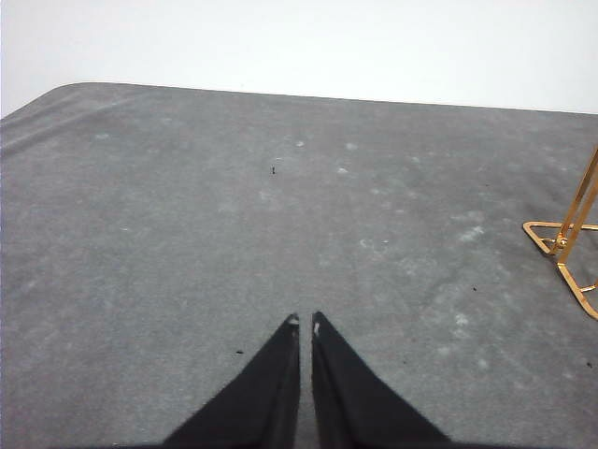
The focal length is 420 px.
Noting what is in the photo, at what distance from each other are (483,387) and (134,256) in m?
0.26

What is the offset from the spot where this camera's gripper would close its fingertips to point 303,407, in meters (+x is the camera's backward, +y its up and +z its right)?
(-0.108, -0.070, -0.003)

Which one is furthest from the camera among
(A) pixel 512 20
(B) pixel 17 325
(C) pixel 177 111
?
(A) pixel 512 20

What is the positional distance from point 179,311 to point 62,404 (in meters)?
0.08

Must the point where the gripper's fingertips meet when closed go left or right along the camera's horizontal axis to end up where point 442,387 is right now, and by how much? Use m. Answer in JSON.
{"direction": "right", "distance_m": 0.078}

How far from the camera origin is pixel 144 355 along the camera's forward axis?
25.3cm

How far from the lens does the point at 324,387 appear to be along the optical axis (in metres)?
0.10

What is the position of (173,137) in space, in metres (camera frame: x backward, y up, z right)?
(-0.524, 0.108, -0.163)

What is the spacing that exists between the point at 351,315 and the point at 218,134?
0.34 m

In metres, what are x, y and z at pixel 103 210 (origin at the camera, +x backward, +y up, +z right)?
(-0.378, 0.012, -0.180)

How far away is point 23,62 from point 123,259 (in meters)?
0.54

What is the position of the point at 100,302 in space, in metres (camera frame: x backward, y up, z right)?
(-0.286, -0.052, -0.138)

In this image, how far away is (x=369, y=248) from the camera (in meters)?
0.36

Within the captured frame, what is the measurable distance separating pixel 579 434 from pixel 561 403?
19mm

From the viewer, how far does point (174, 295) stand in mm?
297

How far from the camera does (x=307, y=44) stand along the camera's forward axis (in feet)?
2.16

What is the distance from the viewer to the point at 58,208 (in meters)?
0.38

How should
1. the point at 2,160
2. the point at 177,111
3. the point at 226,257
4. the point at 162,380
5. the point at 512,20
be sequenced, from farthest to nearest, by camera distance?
the point at 512,20
the point at 177,111
the point at 2,160
the point at 226,257
the point at 162,380

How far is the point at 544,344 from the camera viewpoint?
11.09 inches

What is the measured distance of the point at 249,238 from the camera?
35.7 centimetres

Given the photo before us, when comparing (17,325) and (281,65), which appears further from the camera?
(281,65)

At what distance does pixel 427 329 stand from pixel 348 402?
22.4 cm

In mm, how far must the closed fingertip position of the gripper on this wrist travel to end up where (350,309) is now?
179

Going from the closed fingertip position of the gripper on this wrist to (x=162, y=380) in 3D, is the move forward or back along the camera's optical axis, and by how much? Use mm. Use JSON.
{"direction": "forward", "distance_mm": 117}

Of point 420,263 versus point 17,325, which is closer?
point 17,325

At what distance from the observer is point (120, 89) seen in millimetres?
665

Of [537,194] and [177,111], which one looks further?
[177,111]
